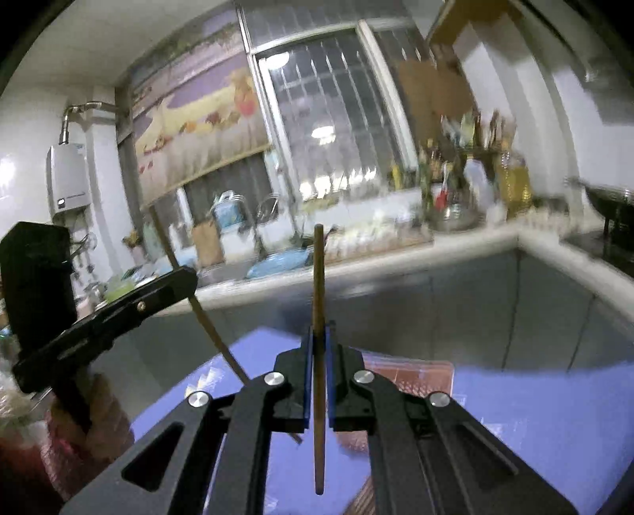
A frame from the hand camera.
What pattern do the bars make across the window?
The bars form a grid of mostly upright lines.
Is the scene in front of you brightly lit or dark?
Brightly lit
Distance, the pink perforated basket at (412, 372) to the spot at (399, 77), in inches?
57.6 inches
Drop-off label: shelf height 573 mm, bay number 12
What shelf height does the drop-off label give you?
573 mm
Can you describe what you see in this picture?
Your black gripper jaws are in front of a brown stick in a kitchen with a blue-purple work surface, a cluttered counter and a barred window.
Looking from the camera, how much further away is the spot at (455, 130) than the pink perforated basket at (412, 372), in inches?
22.0 inches
